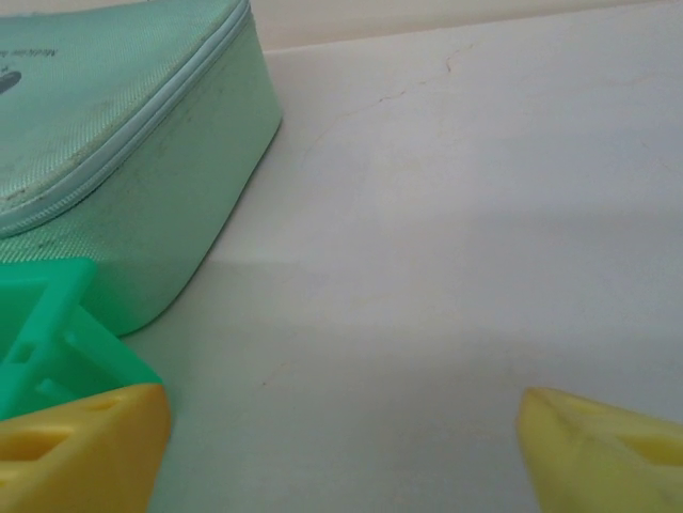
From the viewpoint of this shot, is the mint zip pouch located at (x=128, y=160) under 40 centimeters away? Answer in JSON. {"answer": true}
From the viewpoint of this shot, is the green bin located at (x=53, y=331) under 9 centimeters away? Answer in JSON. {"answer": false}
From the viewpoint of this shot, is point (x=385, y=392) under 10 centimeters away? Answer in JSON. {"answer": false}
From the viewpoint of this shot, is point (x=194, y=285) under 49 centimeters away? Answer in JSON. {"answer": true}
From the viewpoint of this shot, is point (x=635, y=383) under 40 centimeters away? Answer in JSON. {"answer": true}
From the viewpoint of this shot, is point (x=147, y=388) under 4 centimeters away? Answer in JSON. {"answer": false}
